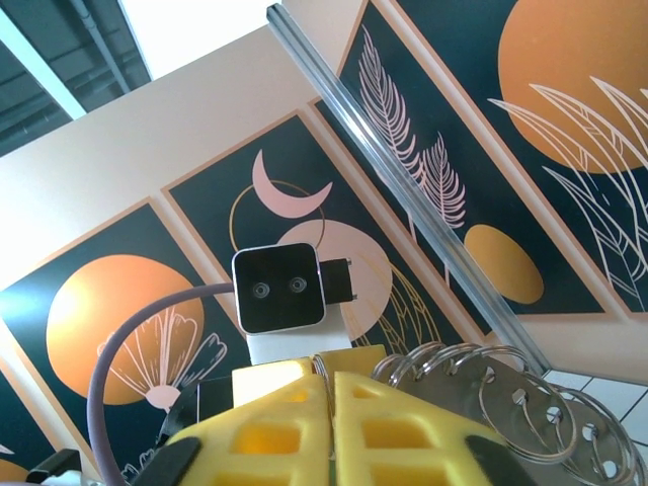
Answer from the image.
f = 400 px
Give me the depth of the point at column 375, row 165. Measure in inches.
roughly 33.3 in
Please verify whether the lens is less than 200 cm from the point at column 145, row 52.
no
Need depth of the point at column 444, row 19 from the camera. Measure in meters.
roughly 0.535 m
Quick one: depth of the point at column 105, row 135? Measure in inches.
roughly 29.6 in
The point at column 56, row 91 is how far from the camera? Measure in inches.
roughly 82.7 in
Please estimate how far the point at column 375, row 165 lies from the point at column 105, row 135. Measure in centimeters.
roughly 53.2 cm
